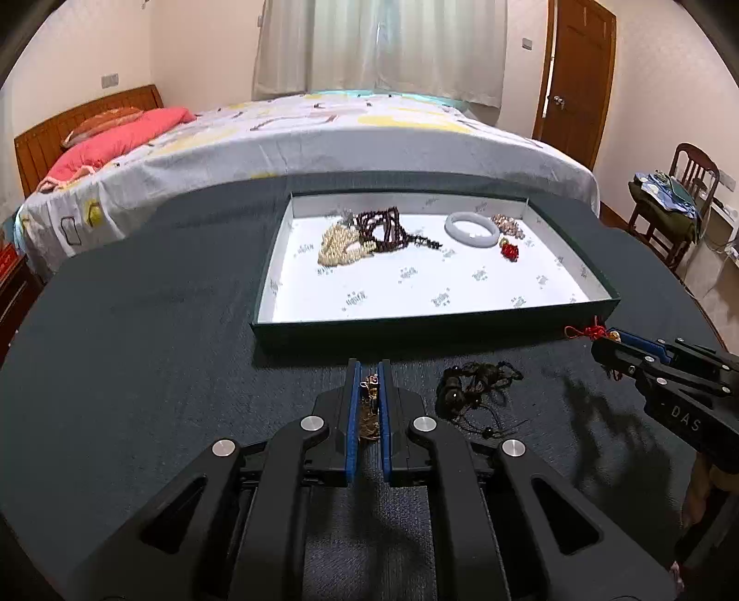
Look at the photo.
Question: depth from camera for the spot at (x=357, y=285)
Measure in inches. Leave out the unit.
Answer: 9.9

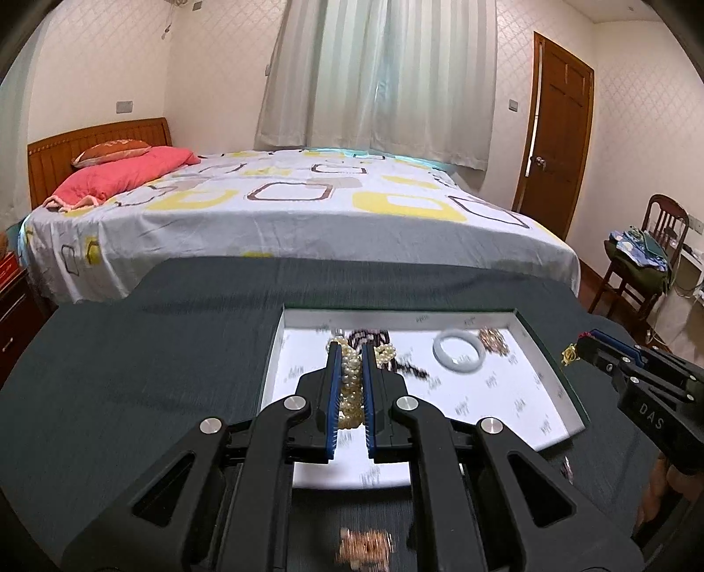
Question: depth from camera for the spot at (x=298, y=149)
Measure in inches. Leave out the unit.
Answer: 67.8

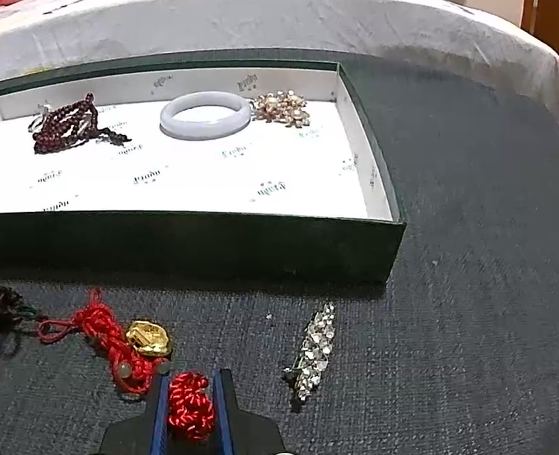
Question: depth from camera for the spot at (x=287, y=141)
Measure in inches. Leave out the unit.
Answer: 11.0

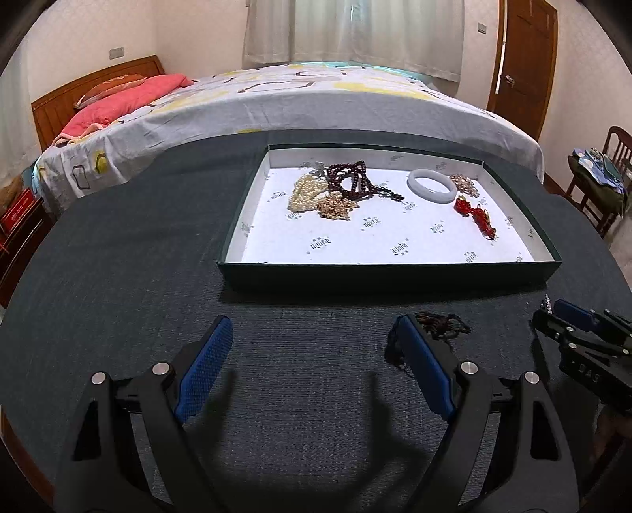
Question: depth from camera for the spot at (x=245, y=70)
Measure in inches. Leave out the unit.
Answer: 57.2

